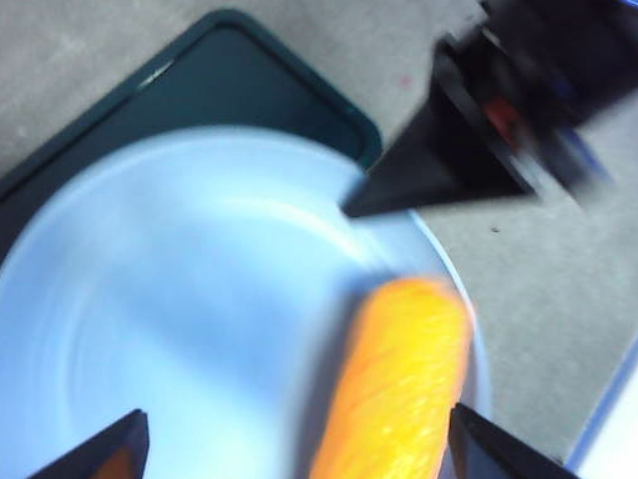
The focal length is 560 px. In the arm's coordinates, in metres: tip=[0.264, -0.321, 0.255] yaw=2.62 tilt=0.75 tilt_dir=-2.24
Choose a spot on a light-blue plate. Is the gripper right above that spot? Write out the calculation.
Light-blue plate: pixel (185, 286)
Spot straight below the gripper: (264, 467)
Error right in the image ≈ -0.037 m
Error up in the image ≈ 0.076 m
Image right, in the arm's axes = (cos(yaw), sin(yaw)) = (cos(2.62), sin(2.62)) = (-0.867, 0.498)
Image up, in the arm's axes = (-sin(yaw), cos(yaw)) = (-0.498, -0.867)
Move = error right · image right + error up · image up = -0.037 · (-0.867, 0.498) + 0.076 · (-0.498, -0.867) = (-0.006, -0.084) m
Goal = tip + move = (0.264, -0.321) + (-0.006, -0.084) = (0.258, -0.405) m
Distance to move = √((-0.006)² + (-0.084)²) = 0.084 m
Lined up (within 0.02 m)? 0.084 ≥ 0.02, so no
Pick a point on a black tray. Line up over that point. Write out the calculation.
Black tray: pixel (226, 72)
Spot straight below the gripper: (264, 467)
Error right in the image ≈ -0.026 m
Error up in the image ≈ 0.280 m
Image right, in the arm's axes = (cos(yaw), sin(yaw)) = (cos(2.62), sin(2.62)) = (-0.867, 0.498)
Image up, in the arm's axes = (-sin(yaw), cos(yaw)) = (-0.498, -0.867)
Move = error right · image right + error up · image up = -0.026 · (-0.867, 0.498) + 0.280 · (-0.498, -0.867) = (-0.117, -0.256) m
Goal = tip + move = (0.264, -0.321) + (-0.117, -0.256) = (0.147, -0.577) m
Distance to move = √((-0.117)² + (-0.256)²) = 0.281 m
Lined up to begin with (within 0.02 m)? 0.281 ≥ 0.02, so no
